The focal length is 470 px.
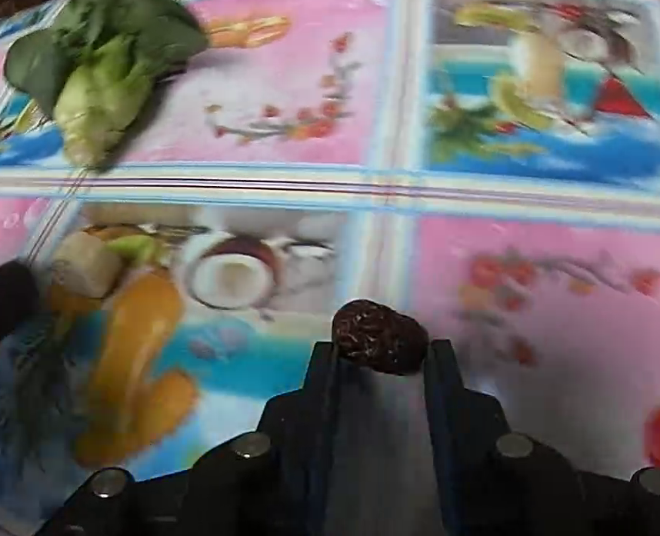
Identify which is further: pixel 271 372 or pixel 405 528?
pixel 271 372

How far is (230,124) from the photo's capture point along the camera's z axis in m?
0.20

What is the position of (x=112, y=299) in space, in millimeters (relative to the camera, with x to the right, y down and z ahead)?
(-75, 11, 150)

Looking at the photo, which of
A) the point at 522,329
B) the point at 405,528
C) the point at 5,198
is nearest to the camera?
the point at 405,528

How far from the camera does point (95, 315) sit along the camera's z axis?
5.80 inches

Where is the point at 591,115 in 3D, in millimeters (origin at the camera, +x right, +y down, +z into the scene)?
(112, -65, 174)

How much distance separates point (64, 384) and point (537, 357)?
14.3 centimetres

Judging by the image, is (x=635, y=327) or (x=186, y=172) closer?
(x=635, y=327)

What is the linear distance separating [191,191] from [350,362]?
0.309ft

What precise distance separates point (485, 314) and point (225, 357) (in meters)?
0.08

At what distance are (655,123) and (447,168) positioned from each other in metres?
0.10

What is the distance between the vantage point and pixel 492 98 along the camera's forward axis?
18.6 centimetres

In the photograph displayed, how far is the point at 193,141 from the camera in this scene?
0.20 meters

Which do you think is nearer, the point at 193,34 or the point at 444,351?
the point at 444,351

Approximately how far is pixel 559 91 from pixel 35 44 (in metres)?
0.27

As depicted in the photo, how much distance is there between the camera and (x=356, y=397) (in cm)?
12.2

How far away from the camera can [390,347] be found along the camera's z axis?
4.61 inches

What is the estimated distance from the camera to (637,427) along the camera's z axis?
102 mm

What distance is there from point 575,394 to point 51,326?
0.17m

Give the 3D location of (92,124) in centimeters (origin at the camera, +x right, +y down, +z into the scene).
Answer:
(-10.1, -5.8, 17.4)

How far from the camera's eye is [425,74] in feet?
0.64

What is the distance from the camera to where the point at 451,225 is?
5.93 inches

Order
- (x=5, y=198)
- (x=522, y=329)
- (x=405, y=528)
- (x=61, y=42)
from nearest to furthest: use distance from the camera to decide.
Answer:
(x=405, y=528), (x=522, y=329), (x=61, y=42), (x=5, y=198)
